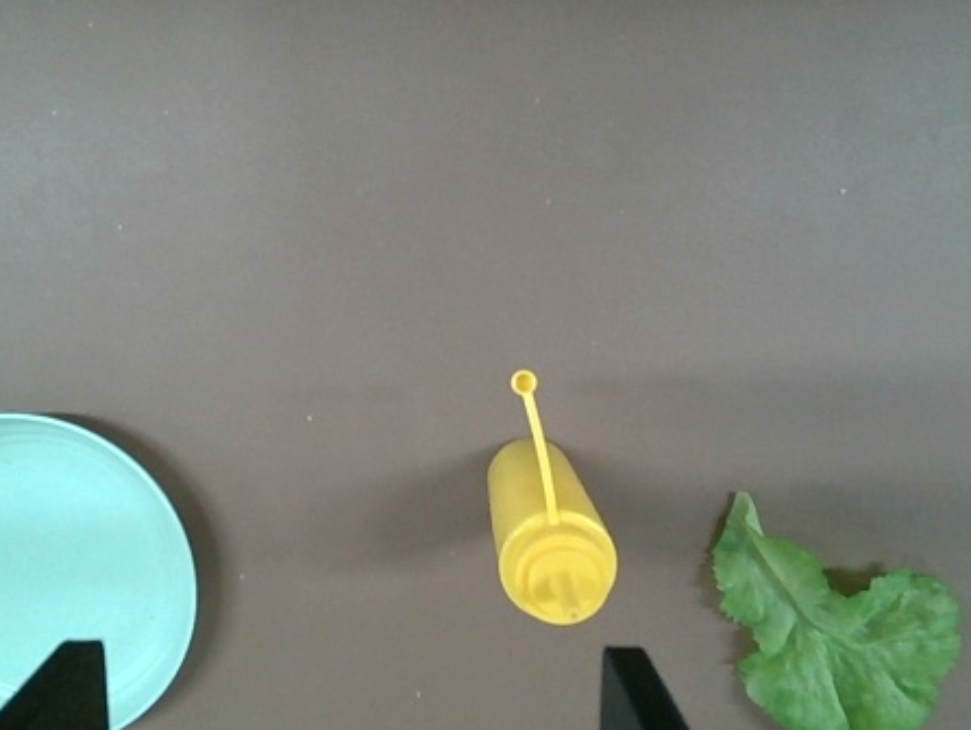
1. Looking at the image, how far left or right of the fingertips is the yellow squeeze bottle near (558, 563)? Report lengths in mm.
right by 67
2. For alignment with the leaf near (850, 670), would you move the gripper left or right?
right
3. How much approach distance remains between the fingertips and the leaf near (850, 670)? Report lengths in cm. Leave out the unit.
29.1
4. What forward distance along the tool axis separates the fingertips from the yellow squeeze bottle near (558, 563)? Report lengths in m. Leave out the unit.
0.161
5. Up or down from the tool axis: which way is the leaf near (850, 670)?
down
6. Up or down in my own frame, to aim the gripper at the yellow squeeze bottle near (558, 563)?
down
